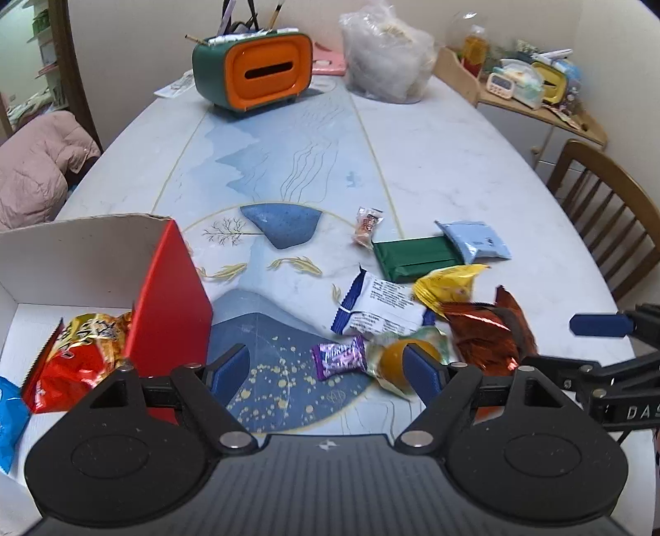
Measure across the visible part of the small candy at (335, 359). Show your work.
Actual size ~ 3.9 cm
Endpoints: (315, 364), (365, 353)
Size in the image = sqrt((365 - 315)**2 + (364 - 353)**2) = 51 px
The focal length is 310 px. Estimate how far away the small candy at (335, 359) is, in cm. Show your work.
Depth = focal length * actual size / size in the image = 310 * 3.9 / 51 = 23.7 cm
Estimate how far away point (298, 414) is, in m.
0.208
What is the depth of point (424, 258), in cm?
29.2
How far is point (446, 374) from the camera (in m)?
0.099
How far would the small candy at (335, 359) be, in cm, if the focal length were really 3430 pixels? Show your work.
Depth = focal length * actual size / size in the image = 3430 * 3.9 / 51 = 262.3 cm
